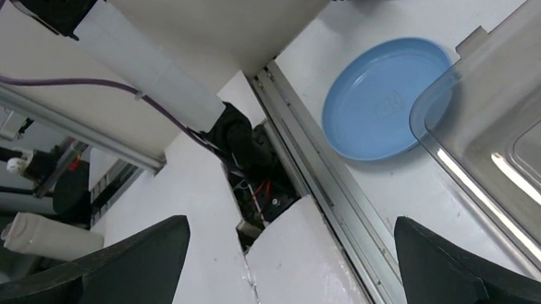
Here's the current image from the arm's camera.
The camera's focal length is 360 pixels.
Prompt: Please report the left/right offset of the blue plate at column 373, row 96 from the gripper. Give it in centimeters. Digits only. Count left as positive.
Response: -10.6

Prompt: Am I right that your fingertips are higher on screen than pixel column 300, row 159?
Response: no

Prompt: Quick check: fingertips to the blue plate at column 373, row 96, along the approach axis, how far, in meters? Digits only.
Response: 0.362

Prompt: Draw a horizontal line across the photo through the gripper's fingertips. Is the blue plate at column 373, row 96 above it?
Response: yes

